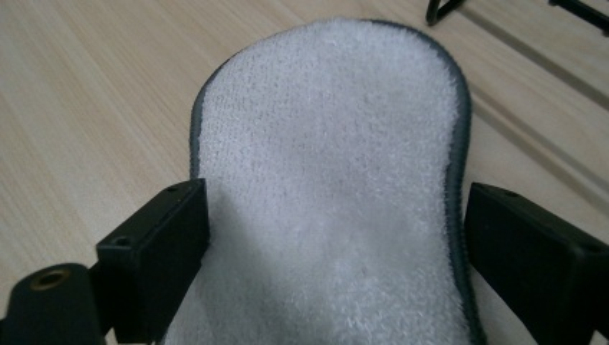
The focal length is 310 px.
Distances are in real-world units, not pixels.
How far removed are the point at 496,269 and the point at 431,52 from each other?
71 millimetres

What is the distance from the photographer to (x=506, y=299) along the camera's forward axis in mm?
74

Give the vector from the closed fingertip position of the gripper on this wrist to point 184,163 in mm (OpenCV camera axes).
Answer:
(-54, -12, 7)

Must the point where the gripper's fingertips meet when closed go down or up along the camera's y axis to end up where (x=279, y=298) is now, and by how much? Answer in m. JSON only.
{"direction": "down", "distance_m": 0.026}

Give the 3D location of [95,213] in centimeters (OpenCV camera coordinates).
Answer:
(-7.9, 1.5, 11.7)

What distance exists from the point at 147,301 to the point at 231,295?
0.030 metres

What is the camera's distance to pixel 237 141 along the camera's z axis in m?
0.103

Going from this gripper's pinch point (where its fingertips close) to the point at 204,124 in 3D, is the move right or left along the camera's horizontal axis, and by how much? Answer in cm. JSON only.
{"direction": "left", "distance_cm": 4.3}

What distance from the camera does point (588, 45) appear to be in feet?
0.406

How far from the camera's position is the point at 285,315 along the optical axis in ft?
0.273

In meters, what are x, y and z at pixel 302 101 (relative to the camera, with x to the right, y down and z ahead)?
(0.000, -0.024, 0.106)

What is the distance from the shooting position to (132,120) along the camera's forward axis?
130mm

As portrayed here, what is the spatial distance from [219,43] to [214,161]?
0.068 m

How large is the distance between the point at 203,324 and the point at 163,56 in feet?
0.377

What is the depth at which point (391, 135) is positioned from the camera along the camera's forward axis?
0.319 ft

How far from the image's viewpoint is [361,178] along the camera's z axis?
0.308 ft

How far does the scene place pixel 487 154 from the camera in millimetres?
112

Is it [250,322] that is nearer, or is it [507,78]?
[250,322]

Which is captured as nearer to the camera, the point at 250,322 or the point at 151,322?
the point at 151,322

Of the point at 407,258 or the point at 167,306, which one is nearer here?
the point at 167,306

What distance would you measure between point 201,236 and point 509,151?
4.29 inches

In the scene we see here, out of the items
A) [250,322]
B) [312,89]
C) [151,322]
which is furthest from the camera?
[312,89]

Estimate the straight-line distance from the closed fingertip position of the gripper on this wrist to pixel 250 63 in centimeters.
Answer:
5.7

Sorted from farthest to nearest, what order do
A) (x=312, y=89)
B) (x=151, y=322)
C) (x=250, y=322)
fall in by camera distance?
(x=312, y=89)
(x=250, y=322)
(x=151, y=322)

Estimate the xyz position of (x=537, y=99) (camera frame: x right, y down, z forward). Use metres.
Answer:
(0.089, -0.028, 0.118)

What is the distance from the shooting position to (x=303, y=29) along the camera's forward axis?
0.122m

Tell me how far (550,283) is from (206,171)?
0.303 ft
